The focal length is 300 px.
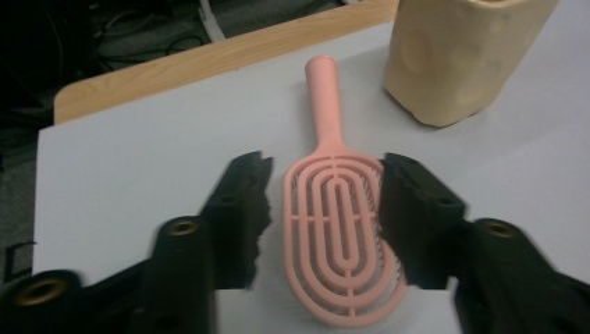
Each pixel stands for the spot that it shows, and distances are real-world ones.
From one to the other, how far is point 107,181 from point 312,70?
19.7cm

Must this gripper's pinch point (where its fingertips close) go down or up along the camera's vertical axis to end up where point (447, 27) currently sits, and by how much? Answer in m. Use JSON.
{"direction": "up", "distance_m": 0.102}

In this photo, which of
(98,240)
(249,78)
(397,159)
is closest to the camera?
(397,159)

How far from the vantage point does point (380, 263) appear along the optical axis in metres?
0.172

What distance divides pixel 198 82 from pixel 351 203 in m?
0.218

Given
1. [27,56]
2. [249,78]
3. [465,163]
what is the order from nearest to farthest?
[465,163] < [249,78] < [27,56]

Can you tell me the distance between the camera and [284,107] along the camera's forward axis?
11.50 inches

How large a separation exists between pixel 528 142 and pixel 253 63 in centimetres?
29.3

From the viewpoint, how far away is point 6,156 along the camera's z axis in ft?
3.510

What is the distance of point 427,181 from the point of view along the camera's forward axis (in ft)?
0.277

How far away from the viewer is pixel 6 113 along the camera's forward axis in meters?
1.007

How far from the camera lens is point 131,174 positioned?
9.90 inches

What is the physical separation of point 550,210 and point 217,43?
0.391m

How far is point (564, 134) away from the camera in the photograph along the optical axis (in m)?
0.260

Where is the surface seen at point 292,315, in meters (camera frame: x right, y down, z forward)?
(-0.001, 0.090, 0.184)

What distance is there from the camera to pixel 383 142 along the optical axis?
0.859 ft

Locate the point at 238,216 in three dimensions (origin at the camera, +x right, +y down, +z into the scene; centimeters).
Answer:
(-1.4, 1.2, 7.7)

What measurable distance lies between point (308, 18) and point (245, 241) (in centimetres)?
41.3

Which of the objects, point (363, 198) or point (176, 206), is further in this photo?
point (176, 206)

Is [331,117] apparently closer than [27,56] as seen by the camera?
Yes

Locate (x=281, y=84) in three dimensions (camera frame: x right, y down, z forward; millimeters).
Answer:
(-14, -86, 313)

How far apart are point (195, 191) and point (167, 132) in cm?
7.4

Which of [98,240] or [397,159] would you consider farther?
[98,240]

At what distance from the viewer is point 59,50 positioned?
3.620 ft

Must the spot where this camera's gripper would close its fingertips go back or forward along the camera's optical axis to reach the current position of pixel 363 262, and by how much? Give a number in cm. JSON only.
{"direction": "forward", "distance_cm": 6.3}

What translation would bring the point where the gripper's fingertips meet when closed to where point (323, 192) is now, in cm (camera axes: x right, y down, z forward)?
(1.0, 1.0, 9.2)

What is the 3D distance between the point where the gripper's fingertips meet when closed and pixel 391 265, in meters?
0.083
